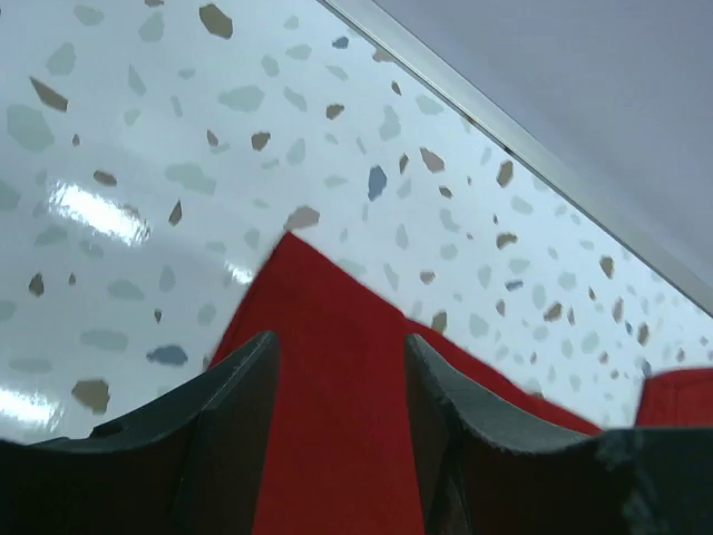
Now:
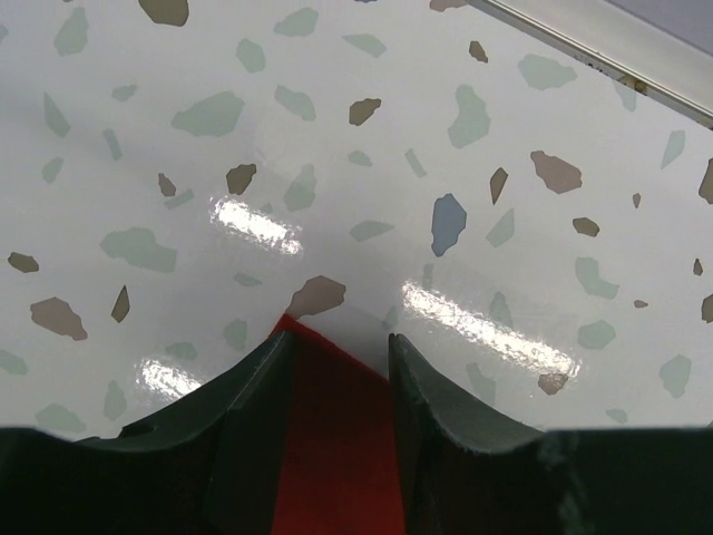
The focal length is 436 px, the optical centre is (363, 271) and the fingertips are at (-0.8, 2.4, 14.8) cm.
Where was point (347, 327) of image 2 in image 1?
[320, 237]
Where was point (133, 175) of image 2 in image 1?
[189, 128]
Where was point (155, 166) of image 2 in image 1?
[205, 125]
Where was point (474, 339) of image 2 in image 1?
[388, 250]
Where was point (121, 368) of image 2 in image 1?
[173, 259]
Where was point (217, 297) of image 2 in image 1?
[241, 213]
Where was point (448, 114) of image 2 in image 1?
[379, 120]
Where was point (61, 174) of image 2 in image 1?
[138, 121]
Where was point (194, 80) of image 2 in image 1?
[234, 74]
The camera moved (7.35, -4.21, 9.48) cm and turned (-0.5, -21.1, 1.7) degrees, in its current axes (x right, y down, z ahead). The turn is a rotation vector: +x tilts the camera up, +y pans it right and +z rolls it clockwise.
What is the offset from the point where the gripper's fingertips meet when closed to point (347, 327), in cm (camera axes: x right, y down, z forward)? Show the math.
Match in image 1: (320, 237)
Lens distortion: small
Corrected for the turn = (320, 237) rotated by (0.5, 21.1, -1.7) degrees = (483, 231)
Shift in x = 483 - 347 = 136 px
Pixels from centre = 483 - 363 = 120 px
Depth = (focal length * move right - pixels from centre * move ahead) / shift = (436 * 7.35 - 120 * 9.48) / 136 = (3204.6 - 1137.6) / 136 = 2067 / 136 = 15.2 cm
Right of the camera = (x - centre x) * depth / focal length = (347 - 363) * 15.2 / 436 = -0.6 cm
Down from the camera = (y - centre y) * depth / focal length = (327 - 271) * 15.2 / 436 = 2.0 cm
From the fingertips = (right, down, depth) - fingertips = (-0.6, 2.0, 15.2) - (-0.8, 2.4, 14.8) = (0.2, -0.4, 0.4) cm
Would closing now pinch that exact spot? maybe
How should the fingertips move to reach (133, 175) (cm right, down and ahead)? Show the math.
Match in image 1: (189, 128)
Lens distortion: small
Corrected for the turn = (189, 128) rotated by (0.5, 21.1, -1.7) degrees = (354, 137)
Shift in x = 354 - 133 = 221 px
Pixels from centre = 354 - 363 = -9 px
Depth = (focal length * move right - pixels from centre * move ahead) / shift = (436 * 7.35 - (-9) * 9.48) / 221 = (3204.6 - (-85.32)) / 221 = 3289.92 / 221 = 14.9 cm
Right of the camera = (x - centre x) * depth / focal length = (133 - 363) * 14.9 / 436 = -7.9 cm
Down from the camera = (y - centre y) * depth / focal length = (175 - 271) * 14.9 / 436 = -3.3 cm
From the fingertips = (right, down, depth) - fingertips = (-7.9, -3.3, 14.9) - (-0.8, 2.4, 14.8) = (-7.1, -5.7, 0.1) cm
Would closing now pinch that exact spot? no
